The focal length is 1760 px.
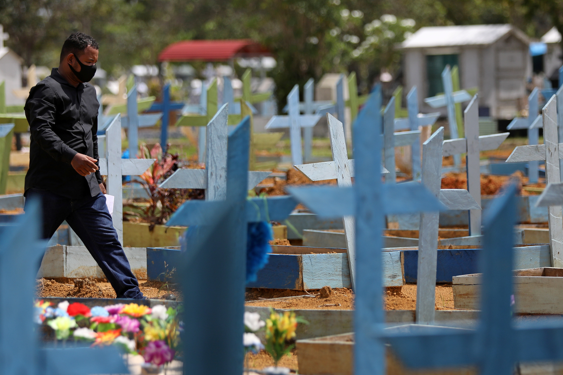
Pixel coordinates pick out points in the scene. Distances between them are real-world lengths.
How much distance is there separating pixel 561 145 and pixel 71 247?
404 cm

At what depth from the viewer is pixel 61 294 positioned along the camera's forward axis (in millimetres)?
13311

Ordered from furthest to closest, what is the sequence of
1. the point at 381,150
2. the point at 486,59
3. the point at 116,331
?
1. the point at 486,59
2. the point at 116,331
3. the point at 381,150

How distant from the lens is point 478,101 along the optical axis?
16303 millimetres

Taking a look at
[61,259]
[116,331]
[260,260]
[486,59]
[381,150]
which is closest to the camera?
[381,150]

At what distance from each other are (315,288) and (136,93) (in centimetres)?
855

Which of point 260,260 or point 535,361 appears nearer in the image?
point 535,361

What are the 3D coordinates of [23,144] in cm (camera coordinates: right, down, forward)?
(-604, -100, 4114)

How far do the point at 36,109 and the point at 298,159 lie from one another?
15.3m

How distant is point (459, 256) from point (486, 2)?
154 ft

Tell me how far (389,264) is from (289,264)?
0.73 m

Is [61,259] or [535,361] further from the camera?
[61,259]

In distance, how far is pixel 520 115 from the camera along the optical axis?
157ft

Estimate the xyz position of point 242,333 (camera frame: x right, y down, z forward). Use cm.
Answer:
(-16, 59, 715)

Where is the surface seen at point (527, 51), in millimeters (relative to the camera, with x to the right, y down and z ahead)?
(7726, -4281, 55452)

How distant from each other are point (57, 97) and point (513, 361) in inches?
262

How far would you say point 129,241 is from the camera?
16.4 meters

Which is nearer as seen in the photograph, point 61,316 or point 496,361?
point 496,361

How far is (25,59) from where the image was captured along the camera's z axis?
80.1 meters

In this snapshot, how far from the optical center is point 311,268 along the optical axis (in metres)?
12.6

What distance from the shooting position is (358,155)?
595 cm

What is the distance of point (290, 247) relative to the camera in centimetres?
1414

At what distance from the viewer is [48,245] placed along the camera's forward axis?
13.3m
